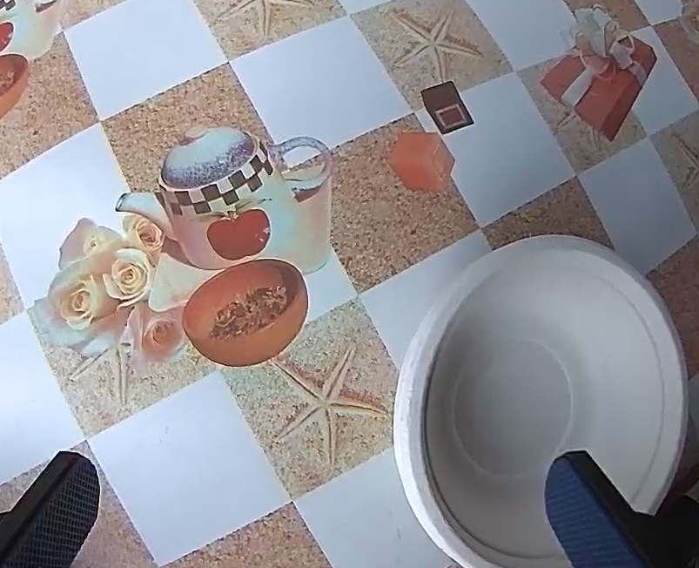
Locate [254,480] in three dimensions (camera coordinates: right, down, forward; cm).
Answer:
(-3.8, 8.0, 20.6)

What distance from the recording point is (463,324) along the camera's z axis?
21.9 centimetres

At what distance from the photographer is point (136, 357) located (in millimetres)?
205

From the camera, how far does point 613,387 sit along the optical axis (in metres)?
0.214

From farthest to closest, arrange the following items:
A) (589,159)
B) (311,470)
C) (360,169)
(589,159)
(360,169)
(311,470)

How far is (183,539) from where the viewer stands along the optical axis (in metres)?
0.197

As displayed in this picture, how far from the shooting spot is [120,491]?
7.70 inches

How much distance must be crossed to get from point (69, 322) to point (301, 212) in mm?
110

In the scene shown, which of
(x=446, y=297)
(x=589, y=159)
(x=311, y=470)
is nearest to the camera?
(x=446, y=297)

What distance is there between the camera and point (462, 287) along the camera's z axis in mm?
180

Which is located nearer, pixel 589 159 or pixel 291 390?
pixel 291 390

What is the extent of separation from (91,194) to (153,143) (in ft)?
0.116

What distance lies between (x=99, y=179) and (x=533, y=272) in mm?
184

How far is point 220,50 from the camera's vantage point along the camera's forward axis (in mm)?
231

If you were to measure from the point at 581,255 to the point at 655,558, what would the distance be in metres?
0.141

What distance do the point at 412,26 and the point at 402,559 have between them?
9.94 inches

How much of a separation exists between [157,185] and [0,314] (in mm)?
91

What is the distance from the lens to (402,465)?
169mm

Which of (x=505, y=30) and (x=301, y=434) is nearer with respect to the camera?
(x=301, y=434)

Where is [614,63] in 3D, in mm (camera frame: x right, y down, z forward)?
(158, -131, 269)

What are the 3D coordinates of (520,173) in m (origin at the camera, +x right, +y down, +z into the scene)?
(0.082, -0.053, 0.246)

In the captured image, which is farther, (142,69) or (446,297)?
(142,69)

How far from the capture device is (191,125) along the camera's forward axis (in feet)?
0.732
